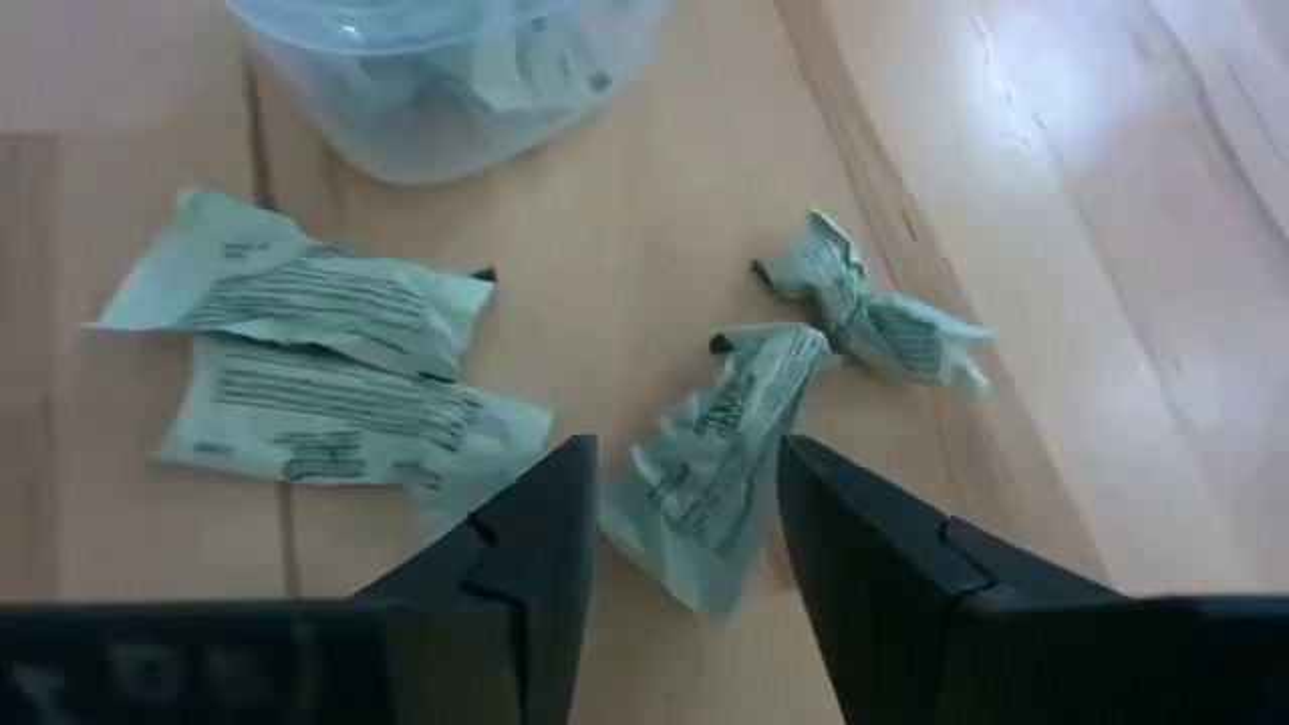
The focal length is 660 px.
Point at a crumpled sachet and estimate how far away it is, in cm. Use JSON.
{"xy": [709, 484], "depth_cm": 10.9}
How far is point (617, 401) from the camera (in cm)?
12.0
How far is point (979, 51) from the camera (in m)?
0.16
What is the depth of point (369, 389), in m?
0.11
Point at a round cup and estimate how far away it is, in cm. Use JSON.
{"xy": [454, 91], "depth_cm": 10.9}
